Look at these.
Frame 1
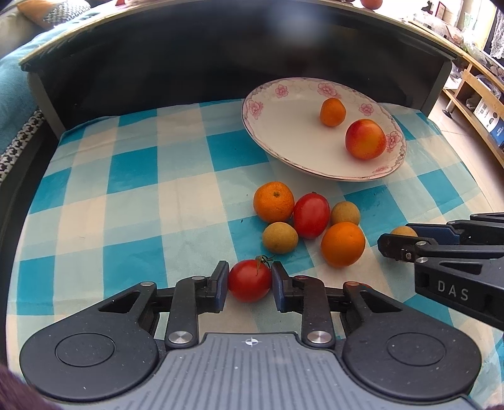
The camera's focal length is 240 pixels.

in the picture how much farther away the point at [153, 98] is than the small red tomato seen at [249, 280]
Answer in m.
0.13 m
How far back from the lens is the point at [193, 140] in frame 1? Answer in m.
0.25 m
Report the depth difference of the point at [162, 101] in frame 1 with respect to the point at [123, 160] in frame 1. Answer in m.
0.04 m
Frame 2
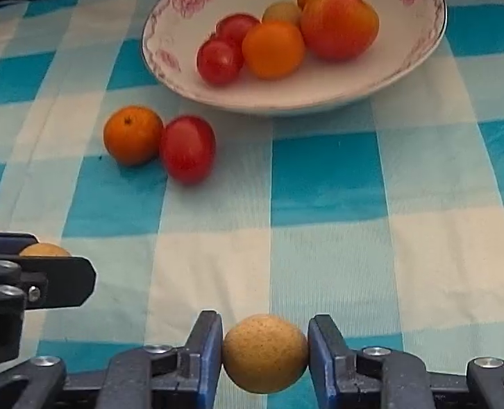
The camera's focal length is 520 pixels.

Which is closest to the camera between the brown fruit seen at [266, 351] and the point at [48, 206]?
the brown fruit seen at [266, 351]
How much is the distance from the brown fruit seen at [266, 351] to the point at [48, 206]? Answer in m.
0.19 m
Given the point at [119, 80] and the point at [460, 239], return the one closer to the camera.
the point at [460, 239]
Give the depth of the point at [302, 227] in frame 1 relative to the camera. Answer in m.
0.17 m
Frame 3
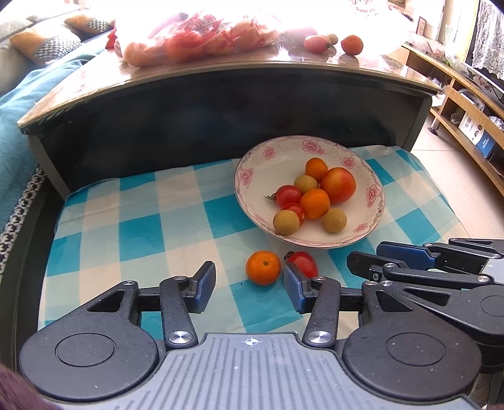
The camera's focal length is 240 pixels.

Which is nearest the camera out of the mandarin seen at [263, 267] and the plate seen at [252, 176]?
the mandarin
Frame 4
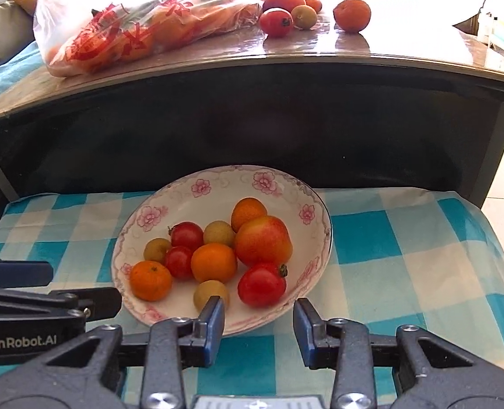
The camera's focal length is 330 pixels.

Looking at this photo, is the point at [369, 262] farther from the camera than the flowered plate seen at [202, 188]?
nope
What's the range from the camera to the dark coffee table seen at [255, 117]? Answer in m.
0.28 m
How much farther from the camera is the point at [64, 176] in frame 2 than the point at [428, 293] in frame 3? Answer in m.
0.20 m
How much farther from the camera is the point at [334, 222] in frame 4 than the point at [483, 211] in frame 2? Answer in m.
0.07 m
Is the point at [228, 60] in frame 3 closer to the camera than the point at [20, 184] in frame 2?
yep
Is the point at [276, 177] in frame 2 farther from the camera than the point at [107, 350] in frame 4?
yep
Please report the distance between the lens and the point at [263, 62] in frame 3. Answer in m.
0.22 m
